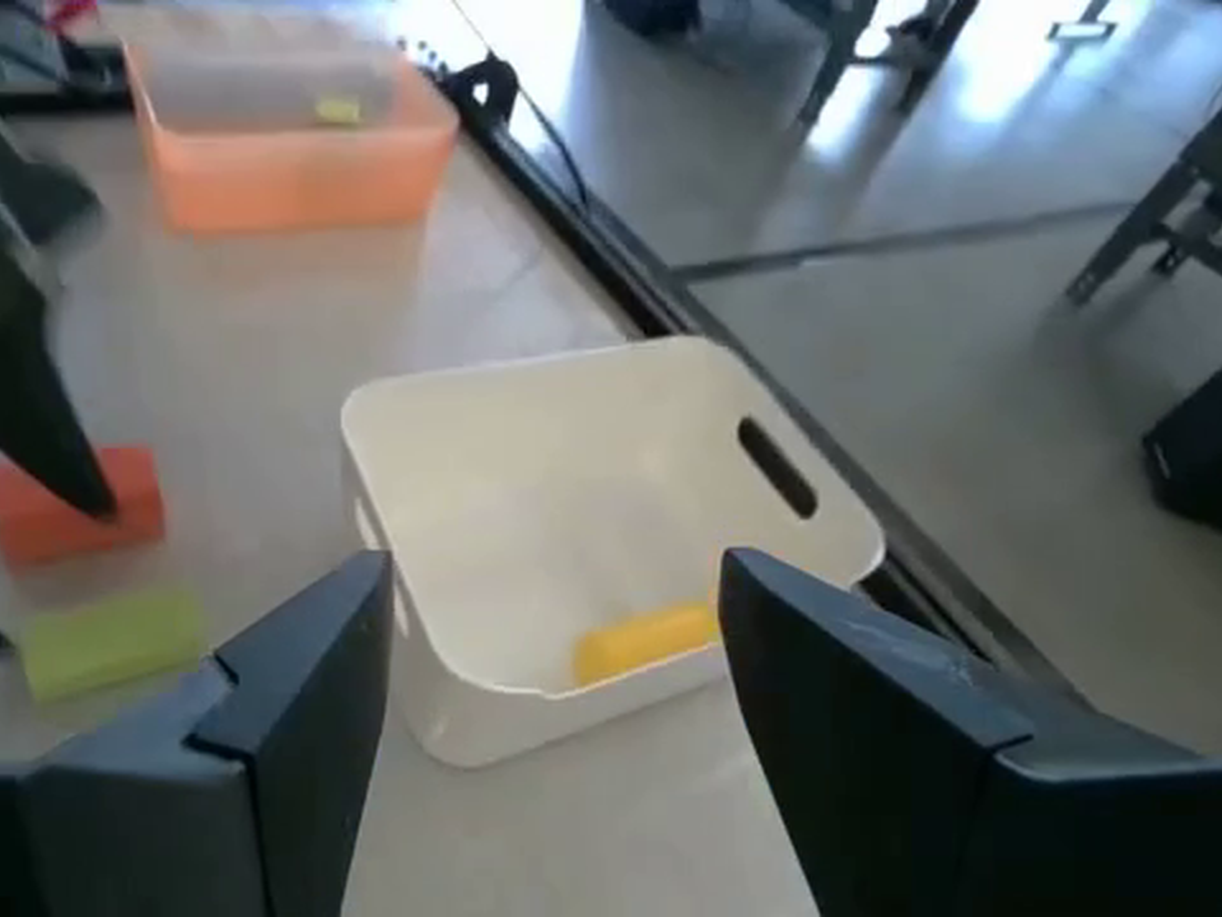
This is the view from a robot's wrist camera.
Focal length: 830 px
Q: I'm about to grab the yellow block located at (110, 640). How wide is it (centimetres)? Spell it out.
A: Three centimetres.
Q: How much is the distance from the yellow block located at (110, 640) to the red block located at (42, 531) (centimetres)? Spell it out.
A: Six centimetres.
